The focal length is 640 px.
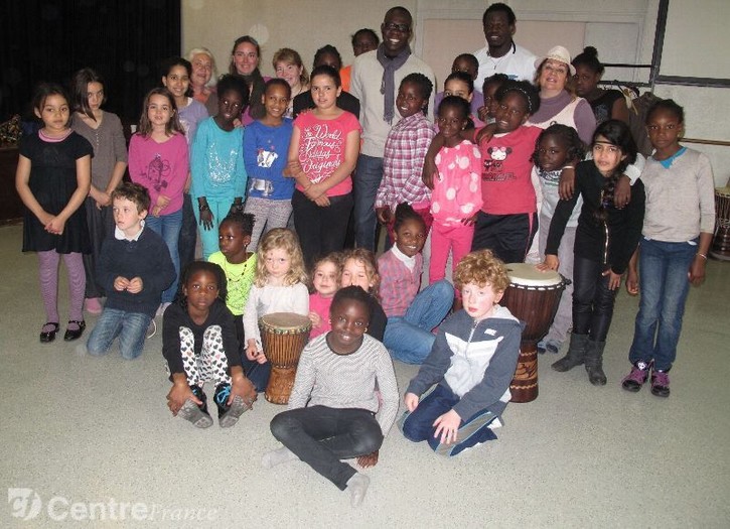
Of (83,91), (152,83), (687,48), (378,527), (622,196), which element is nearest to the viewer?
(378,527)

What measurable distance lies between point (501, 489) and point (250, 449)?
0.96 m

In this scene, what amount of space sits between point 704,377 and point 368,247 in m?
1.95

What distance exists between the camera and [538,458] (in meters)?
2.52

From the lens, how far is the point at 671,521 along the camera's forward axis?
2.17m

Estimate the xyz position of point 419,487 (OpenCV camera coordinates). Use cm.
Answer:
(20, 80, 231)

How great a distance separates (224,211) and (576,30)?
563cm

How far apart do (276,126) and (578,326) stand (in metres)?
1.94

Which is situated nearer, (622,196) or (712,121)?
(622,196)

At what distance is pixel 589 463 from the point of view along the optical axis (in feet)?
8.20

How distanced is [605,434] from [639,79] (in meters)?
5.73

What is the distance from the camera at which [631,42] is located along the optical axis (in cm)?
729

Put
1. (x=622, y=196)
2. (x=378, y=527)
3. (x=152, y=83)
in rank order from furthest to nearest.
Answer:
1. (x=152, y=83)
2. (x=622, y=196)
3. (x=378, y=527)

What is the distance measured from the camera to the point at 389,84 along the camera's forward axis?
12.3ft

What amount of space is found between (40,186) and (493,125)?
2.34 meters

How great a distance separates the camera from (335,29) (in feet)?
27.4

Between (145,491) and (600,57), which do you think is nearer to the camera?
(145,491)

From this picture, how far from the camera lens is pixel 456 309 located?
3.45 meters

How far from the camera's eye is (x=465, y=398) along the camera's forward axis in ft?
8.27

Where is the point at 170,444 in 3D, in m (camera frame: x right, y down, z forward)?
(-0.76, 0.70, 2.49)

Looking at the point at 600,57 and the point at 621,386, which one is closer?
the point at 621,386

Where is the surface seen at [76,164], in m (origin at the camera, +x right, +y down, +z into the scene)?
(-1.50, -0.52, 3.34)

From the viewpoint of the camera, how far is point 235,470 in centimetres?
235
